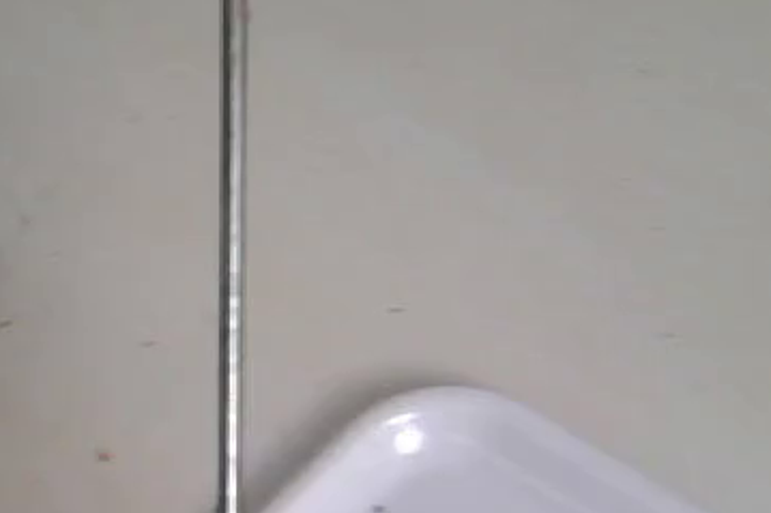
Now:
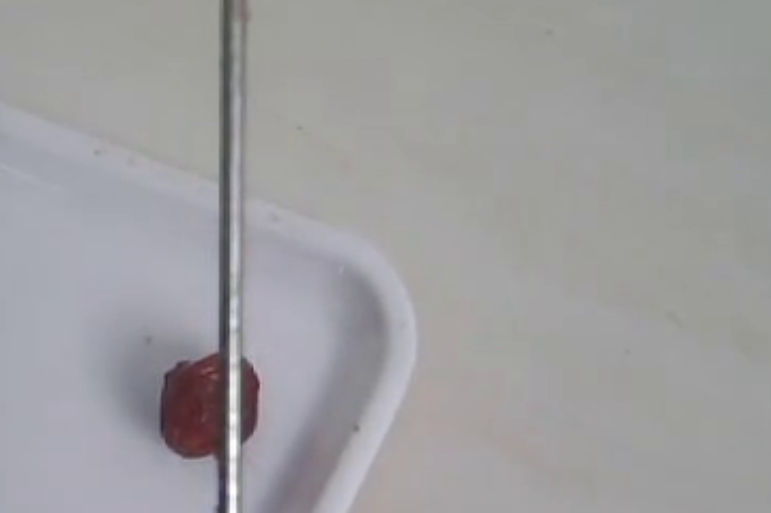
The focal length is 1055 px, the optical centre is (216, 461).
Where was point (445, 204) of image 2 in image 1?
out of view
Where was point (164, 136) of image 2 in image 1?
out of view
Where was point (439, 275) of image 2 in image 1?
out of view
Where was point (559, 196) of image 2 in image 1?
out of view
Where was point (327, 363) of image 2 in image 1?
out of view
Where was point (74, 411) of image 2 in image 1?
out of view
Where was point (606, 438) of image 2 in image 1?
out of view
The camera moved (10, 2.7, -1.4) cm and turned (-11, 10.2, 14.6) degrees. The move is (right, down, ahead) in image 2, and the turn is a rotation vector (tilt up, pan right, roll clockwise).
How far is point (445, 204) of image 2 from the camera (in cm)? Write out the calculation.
Same point in image 1: out of view, so can't triangulate
Depth by eye ≈ 24.7 cm
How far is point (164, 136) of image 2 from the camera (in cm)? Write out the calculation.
Same point in image 1: out of view, so can't triangulate
Depth by eye ≈ 26.5 cm
